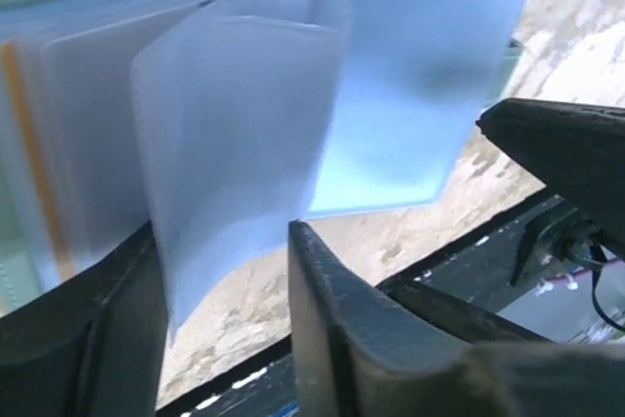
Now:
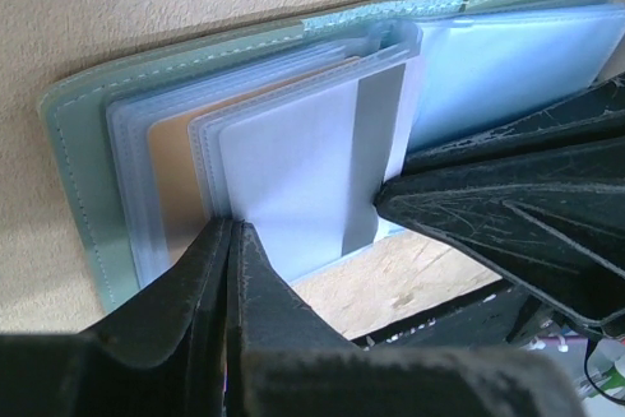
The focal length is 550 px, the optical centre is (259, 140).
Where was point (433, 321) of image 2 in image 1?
[428, 272]
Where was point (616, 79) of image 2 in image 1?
moved
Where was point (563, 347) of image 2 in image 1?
[572, 285]
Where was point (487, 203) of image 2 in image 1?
moved
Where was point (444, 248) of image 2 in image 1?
[420, 190]
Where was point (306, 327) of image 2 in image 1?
on the gripper
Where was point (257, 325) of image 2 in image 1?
on the gripper
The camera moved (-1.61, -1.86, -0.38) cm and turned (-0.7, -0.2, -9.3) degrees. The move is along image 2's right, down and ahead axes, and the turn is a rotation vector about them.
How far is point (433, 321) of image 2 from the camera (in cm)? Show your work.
Match in image 1: (428, 272)
Lens distortion: small
Without the rotation = (428, 272) rotated by (0.7, 0.2, 9.3) degrees = (407, 291)
Parallax in y = 291 - 321 = -30 px
Pixels from centre = 291 - 140 = 151 px
Depth = (focal length * move down - pixels from centre * move ahead) / parallax = (550 * (-1.86) - 151 * (-0.38)) / (-30) = (-1023 - (-57.38)) / (-30) = -965.62 / (-30) = 32.2 cm
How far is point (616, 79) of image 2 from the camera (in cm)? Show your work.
Match in image 1: it moved, so can't triangulate
Estimated depth ≈ 15.6 cm
